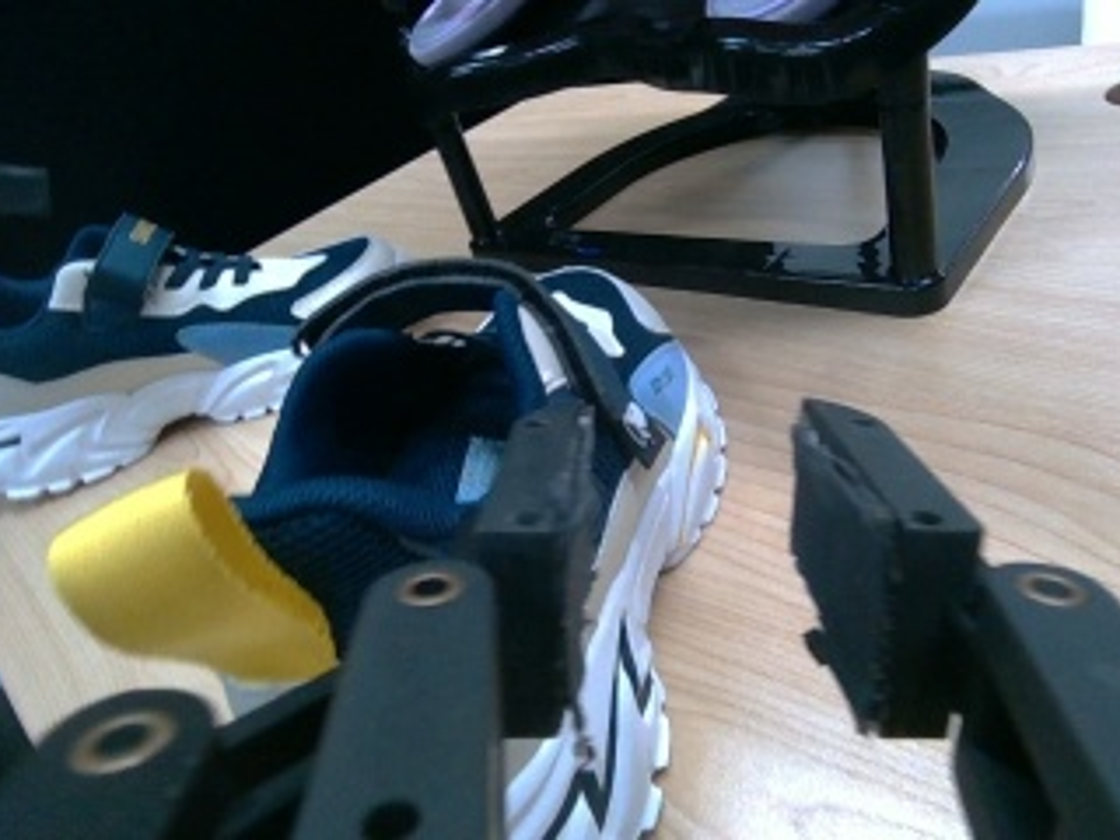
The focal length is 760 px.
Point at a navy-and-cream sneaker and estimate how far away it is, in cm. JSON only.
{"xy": [113, 348], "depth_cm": 33.3}
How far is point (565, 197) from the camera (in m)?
0.454
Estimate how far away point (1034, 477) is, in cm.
20.9
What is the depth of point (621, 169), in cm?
47.4
